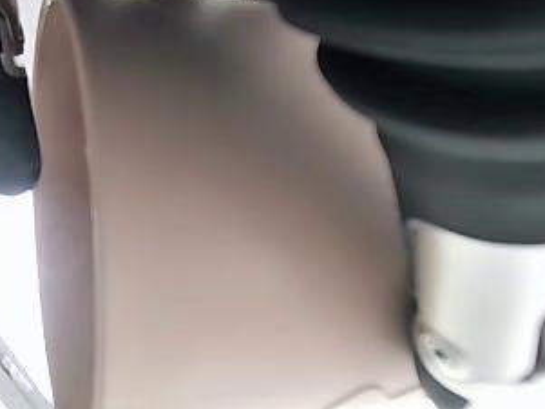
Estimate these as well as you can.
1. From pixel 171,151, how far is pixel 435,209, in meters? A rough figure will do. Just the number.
0.04
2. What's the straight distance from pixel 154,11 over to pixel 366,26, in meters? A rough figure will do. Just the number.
0.05
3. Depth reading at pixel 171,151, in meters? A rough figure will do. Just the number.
0.09
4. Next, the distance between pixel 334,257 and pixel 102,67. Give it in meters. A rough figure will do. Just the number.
0.05
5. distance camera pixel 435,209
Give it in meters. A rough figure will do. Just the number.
0.08
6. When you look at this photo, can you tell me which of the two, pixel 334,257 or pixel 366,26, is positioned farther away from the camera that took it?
pixel 334,257
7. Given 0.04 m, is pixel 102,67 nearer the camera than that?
Nope
